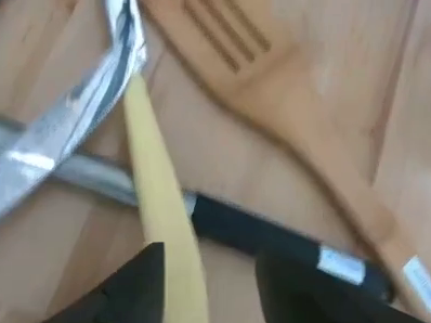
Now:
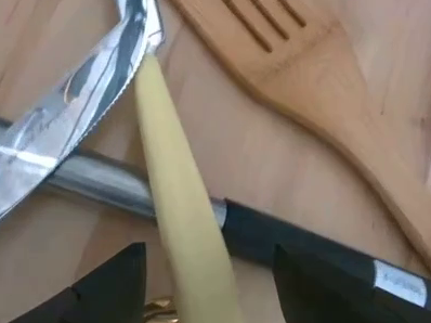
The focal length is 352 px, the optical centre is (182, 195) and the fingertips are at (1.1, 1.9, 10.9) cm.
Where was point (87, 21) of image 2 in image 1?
[86, 42]
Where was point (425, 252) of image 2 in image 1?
[367, 239]
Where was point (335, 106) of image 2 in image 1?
[292, 118]
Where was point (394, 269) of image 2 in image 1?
[339, 252]
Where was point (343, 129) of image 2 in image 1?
[300, 138]
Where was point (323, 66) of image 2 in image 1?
[283, 85]
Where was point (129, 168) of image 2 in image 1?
[118, 164]
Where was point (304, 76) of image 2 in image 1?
[267, 93]
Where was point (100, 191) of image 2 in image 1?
[94, 183]
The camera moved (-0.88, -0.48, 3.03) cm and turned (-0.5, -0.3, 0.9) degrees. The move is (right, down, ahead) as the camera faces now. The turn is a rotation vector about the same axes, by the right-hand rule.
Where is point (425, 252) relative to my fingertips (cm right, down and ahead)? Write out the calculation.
In image 1: (367, 239)
Lens distortion: small
Without the rotation = (367, 239) rotated by (0.5, 0.3, -0.9) degrees = (370, 233)
Shift in x = 370 - 425 = -55 px
Pixels from centre = 370 - 182 = 188 px
Depth = (focal length · move right - pixels from centre · move ahead) / shift = (352 · (-0.88) - 188 · 3.03) / (-55) = (-309.76 - 569.64) / (-55) = -879.4 / (-55) = 16.0 cm
Right of the camera ≈ 11.2 cm
Down from the camera ≈ 2.6 cm
From the fingertips = (right, down, depth) - fingertips = (11.2, 2.6, 16.0) - (1.1, 1.9, 10.9) = (10.1, 0.7, 5.1) cm
Between the fingers? no
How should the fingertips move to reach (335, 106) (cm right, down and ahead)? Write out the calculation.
In image 1: (292, 118)
Lens distortion: small
Without the rotation = (292, 118) rotated by (0.5, 0.3, -0.9) degrees = (293, 113)
Shift in x = 293 - 335 = -42 px
Pixels from centre = 293 - 182 = 111 px
Depth = (focal length · move right - pixels from centre · move ahead) / shift = (352 · (-0.88) - 111 · 3.03) / (-42) = (-309.76 - 336.33) / (-42) = -646.09 / (-42) = 15.4 cm
Right of the camera = (x - centre x) · depth / focal length = (335 - 182) · 15.4 / 352 = 6.7 cm
Down from the camera = (y - centre y) · depth / focal length = (106 - 195) · 15.4 / 352 = -3.9 cm
From the fingertips = (right, down, depth) - fingertips = (6.7, -3.9, 15.4) - (1.1, 1.9, 10.9) = (5.6, -5.8, 4.5) cm
Between the fingers? no
